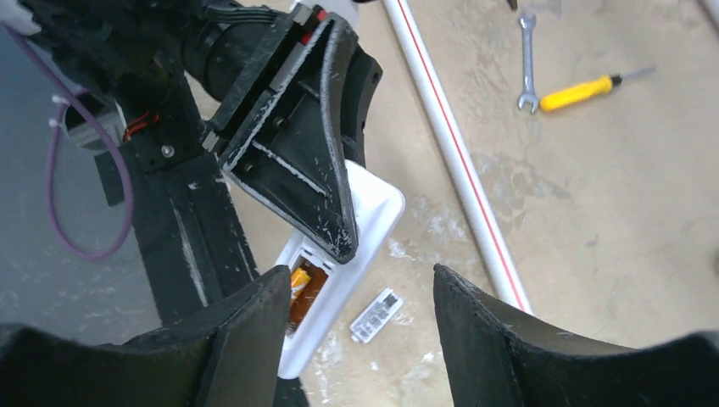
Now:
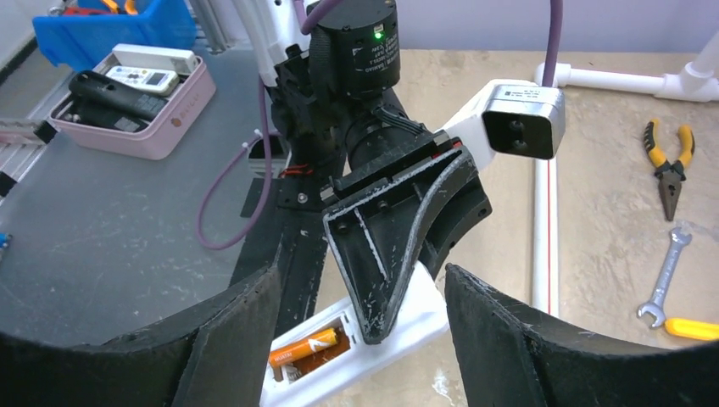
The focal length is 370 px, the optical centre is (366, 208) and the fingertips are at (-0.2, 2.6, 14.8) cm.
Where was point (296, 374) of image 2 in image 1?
[290, 326]
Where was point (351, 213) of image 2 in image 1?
[251, 148]
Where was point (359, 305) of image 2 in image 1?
[314, 234]
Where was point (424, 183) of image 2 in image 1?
[311, 76]
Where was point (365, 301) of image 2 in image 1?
[319, 227]
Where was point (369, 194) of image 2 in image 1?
[258, 118]
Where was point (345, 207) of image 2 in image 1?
[240, 145]
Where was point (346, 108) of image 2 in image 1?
[161, 24]
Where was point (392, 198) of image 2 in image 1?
[285, 110]
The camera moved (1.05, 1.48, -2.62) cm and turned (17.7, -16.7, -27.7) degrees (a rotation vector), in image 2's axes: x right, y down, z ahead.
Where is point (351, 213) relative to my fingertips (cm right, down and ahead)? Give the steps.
In image 1: (251, 148)
Lens distortion: small
Without the rotation = (251, 148) rotated by (-17.7, 16.7, 27.7) degrees = (372, 241)
Parallax in y = 241 - 213 = 28 px
Pixels from centre = 241 - 208 = 33 px
Depth = (focal length × move down - pixels from centre × move ahead) / parallax = (370 × 1.48 - 33 × (-2.62)) / 28 = (547.6 - (-86.46)) / 28 = 634.06 / 28 = 22.6 cm
Right of the camera = (x - centre x) × depth / focal length = (351 - 366) × 22.6 / 370 = -0.9 cm
Down from the camera = (y - centre y) × depth / focal length = (213 - 208) × 22.6 / 370 = 0.3 cm
From the fingertips = (right, down, depth) - fingertips = (-0.9, 0.3, 22.6) - (-0.2, 2.6, 14.8) = (-0.7, -2.3, 7.8) cm
If I closed now, would that point be between the fingertips? no
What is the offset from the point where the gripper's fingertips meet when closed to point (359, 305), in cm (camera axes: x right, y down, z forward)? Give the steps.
In image 1: (314, 234)
Lens distortion: small
Without the rotation = (314, 234) rotated by (-17.7, 16.7, 27.7) degrees = (384, 348)
Parallax in y = 348 - 305 = 43 px
Pixels from centre = 348 - 208 = 140 px
Depth = (focal length × move down - pixels from centre × move ahead) / parallax = (370 × 1.48 - 140 × (-2.62)) / 43 = (547.6 - (-366.8)) / 43 = 914.4 / 43 = 21.3 cm
Right of the camera = (x - centre x) × depth / focal length = (359 - 366) × 21.3 / 370 = -0.4 cm
Down from the camera = (y - centre y) × depth / focal length = (305 - 208) × 21.3 / 370 = 5.6 cm
From the fingertips = (right, down, depth) - fingertips = (-0.4, 5.6, 21.3) - (-0.2, 2.6, 14.8) = (-0.2, 3.0, 6.5) cm
If I closed now, would that point be between the fingertips? no
